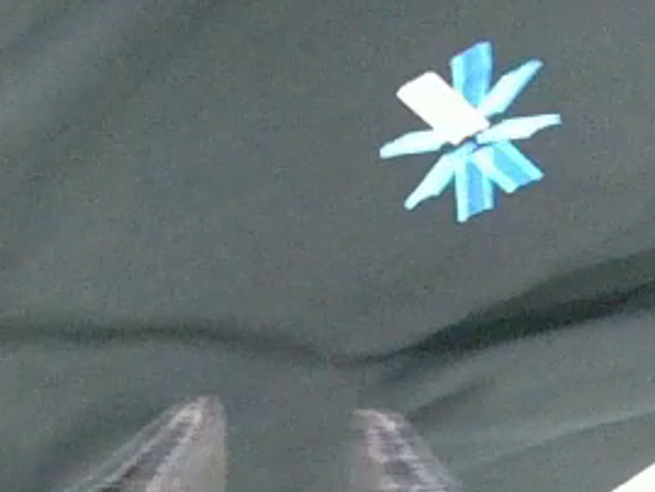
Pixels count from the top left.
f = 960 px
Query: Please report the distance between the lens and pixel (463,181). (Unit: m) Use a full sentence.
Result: Pixel (463,181) is at a depth of 0.312 meters.
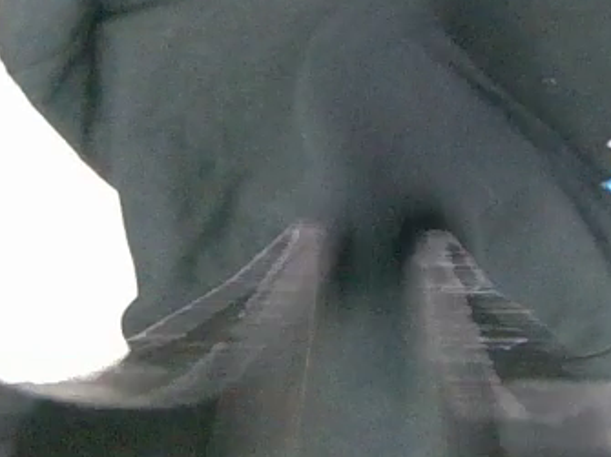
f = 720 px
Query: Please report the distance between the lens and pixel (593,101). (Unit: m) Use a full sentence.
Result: Pixel (593,101) is at a depth of 0.251 meters.
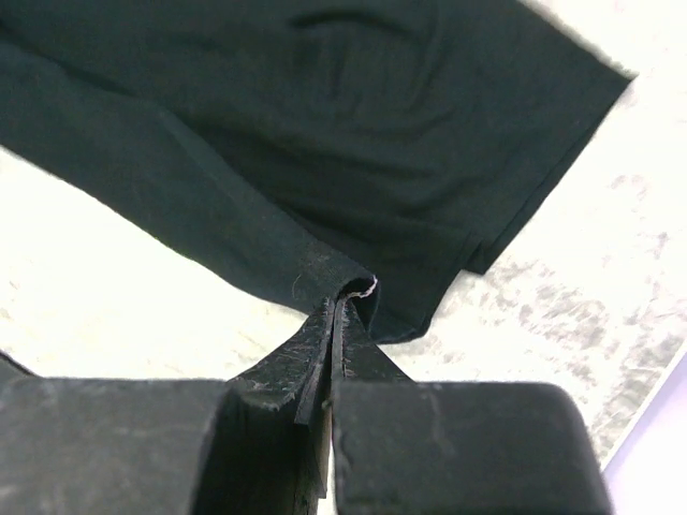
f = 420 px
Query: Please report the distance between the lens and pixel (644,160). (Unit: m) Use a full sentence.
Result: Pixel (644,160) is at a depth of 0.336 meters.
